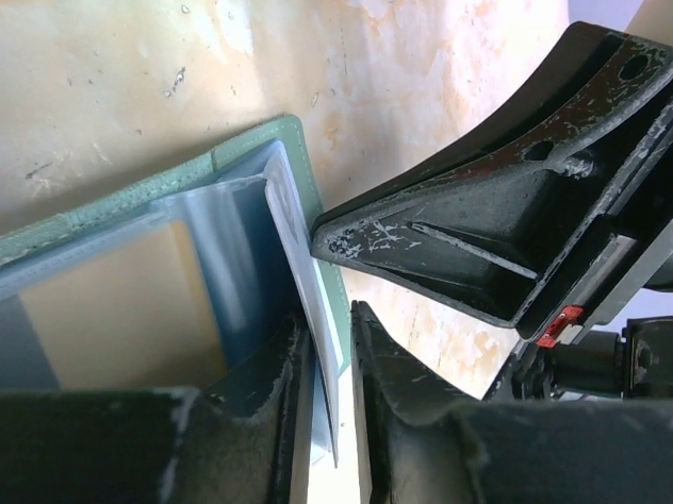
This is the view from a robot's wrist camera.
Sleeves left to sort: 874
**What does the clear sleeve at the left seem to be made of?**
It seems to be made of transparent plastic.

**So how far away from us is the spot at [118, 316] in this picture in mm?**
About 112 mm.

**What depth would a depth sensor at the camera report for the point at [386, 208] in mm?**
About 155 mm.

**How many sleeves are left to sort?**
There are 874 sleeves left to sort.

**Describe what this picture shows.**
Dark gripper fingers are at the edge of a clear plastic sleeve with a green border, on a pale mottled surface, with another black gripper-like part reaching in from the right.

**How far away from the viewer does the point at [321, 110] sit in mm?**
About 180 mm.

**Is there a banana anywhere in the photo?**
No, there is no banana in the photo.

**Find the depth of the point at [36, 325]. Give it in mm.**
About 97 mm.

